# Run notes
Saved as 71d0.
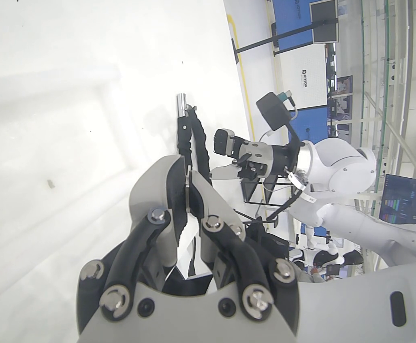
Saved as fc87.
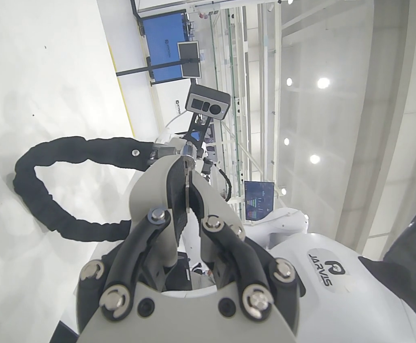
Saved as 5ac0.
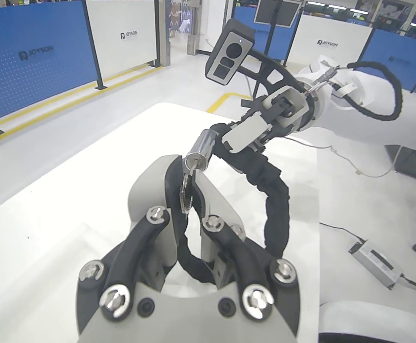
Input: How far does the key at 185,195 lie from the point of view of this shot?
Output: 123 millimetres
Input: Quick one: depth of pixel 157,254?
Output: 88 millimetres
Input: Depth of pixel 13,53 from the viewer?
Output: 1500 millimetres
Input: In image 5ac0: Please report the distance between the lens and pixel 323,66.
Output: 282 millimetres
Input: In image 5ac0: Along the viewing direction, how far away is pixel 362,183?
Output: 1626 millimetres
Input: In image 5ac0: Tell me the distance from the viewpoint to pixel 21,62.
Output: 1596 millimetres
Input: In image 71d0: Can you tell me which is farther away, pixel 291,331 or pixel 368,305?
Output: pixel 368,305
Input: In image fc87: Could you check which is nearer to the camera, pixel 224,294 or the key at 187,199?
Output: pixel 224,294
